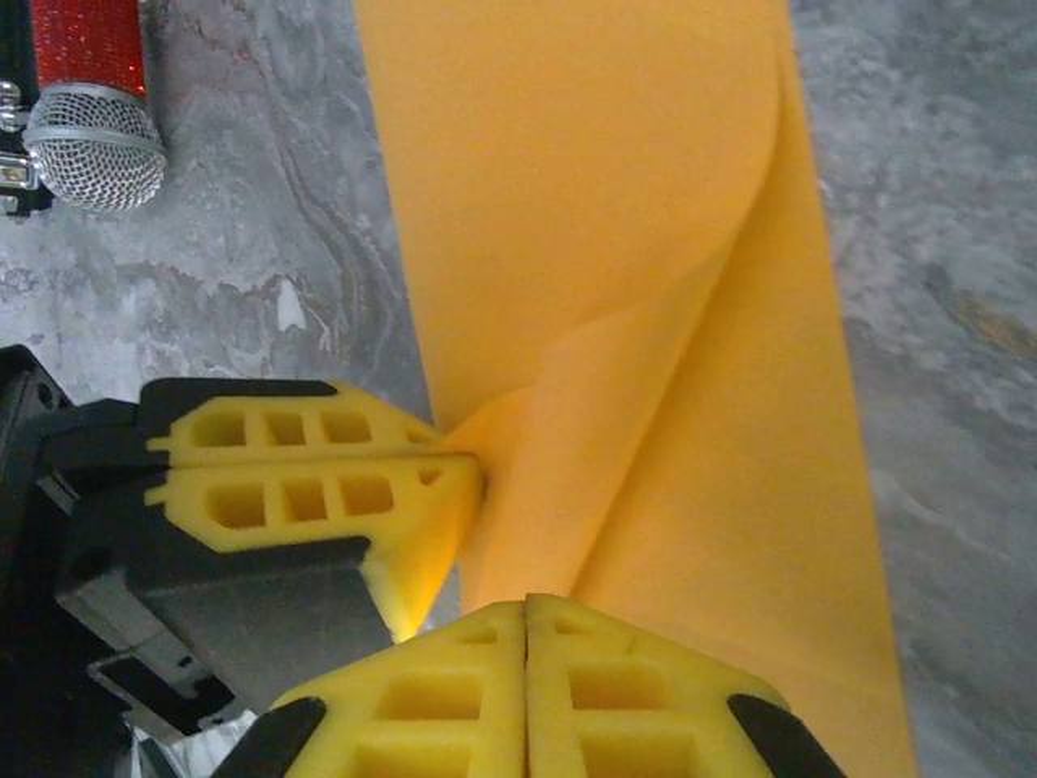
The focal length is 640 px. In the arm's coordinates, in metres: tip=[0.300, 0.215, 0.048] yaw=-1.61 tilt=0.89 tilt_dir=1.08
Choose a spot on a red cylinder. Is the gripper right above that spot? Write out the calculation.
Red cylinder: at (85, 39)
Spot straight below the gripper: (654, 571)
Gap right in the image ≈ -0.251 m
Gap up in the image ≈ 0.165 m
Image right, in the arm's axes = (cos(yaw), sin(yaw)) = (cos(-1.61), sin(-1.61)) = (-0.039, -0.999)
Image up, in the arm's axes = (-sin(yaw), cos(yaw)) = (0.999, -0.039)
Move = gap right × image right + gap up × image up = -0.251 × (-0.039, -0.999) + 0.165 × (0.999, -0.039) = (0.175, 0.244) m
New position = tip + move = (0.300, 0.215) + (0.175, 0.244) = (0.475, 0.459) m
Distance to move = √(0.175² + 0.244²) = 0.300 m
Lined up (within 0.02 m)? 0.300 ≥ 0.02, so no
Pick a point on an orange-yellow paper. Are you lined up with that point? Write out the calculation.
Orange-yellow paper: at (600, 162)
Spot straight below the gripper: (654, 571)
Gap right in the image ≈ -0.011 m
Gap up in the image ≈ 0.074 m
Image right, in the arm's axes = (cos(yaw), sin(yaw)) = (cos(-1.61), sin(-1.61)) = (-0.039, -0.999)
Image up, in the arm's axes = (-sin(yaw), cos(yaw)) = (0.999, -0.039)
Move = gap right × image right + gap up × image up = -0.011 × (-0.039, -0.999) + 0.074 × (0.999, -0.039) = (0.074, 0.008) m
New position = tip + move = (0.300, 0.215) + (0.074, 0.008) = (0.374, 0.223) m
Distance to move = √(0.074² + 0.008²) = 0.074 m
Lined up (within 0.02 m)? 0.074 ≥ 0.02, so no
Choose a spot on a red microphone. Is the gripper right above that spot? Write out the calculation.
Red microphone: at (91, 138)
Spot straight below the gripper: (654, 571)
Gap right in the image ≈ -0.243 m
Gap up in the image ≈ 0.125 m
Image right, in the arm's axes = (cos(yaw), sin(yaw)) = (cos(-1.61), sin(-1.61)) = (-0.039, -0.999)
Image up, in the arm's axes = (-sin(yaw), cos(yaw)) = (0.999, -0.039)
Move = gap right × image right + gap up × image up = -0.243 × (-0.039, -0.999) + 0.125 × (0.999, -0.039) = (0.134, 0.238) m
New position = tip + move = (0.300, 0.215) + (0.134, 0.238) = (0.434, 0.453) m
Distance to move = √(0.134² + 0.238²) = 0.273 m
Lined up (within 0.02 m)? 0.273 ≥ 0.02, so no
